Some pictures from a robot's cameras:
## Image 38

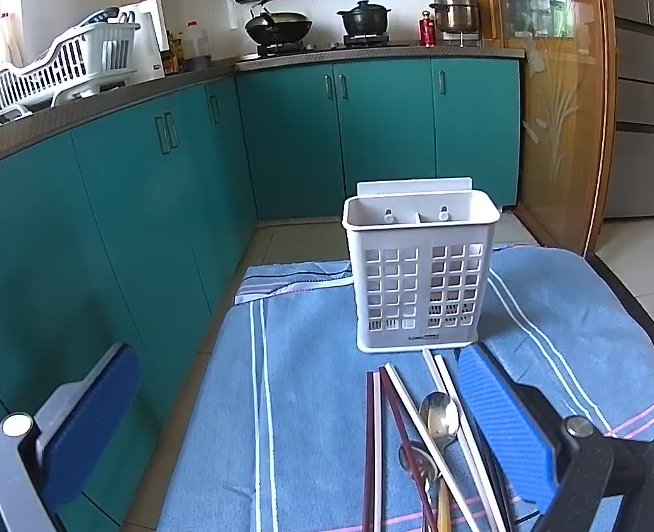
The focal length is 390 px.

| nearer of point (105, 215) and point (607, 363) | point (607, 363) |
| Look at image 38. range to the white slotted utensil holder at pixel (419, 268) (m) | 0.360 |
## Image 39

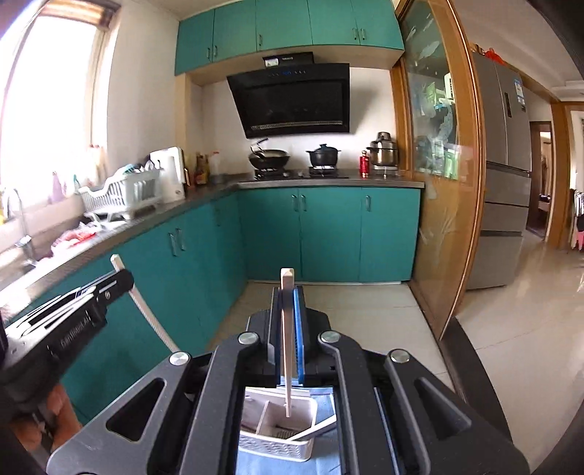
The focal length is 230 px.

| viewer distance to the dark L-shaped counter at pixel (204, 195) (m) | 1.105 |
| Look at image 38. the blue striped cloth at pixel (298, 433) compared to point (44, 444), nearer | point (44, 444) |
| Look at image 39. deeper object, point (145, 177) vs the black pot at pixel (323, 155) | black pot at pixel (323, 155) |
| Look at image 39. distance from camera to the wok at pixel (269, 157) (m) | 1.542 |
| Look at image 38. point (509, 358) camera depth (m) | 0.387 |
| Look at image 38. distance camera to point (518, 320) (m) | 0.433 |
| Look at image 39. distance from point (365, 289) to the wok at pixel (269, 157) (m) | 1.198 |
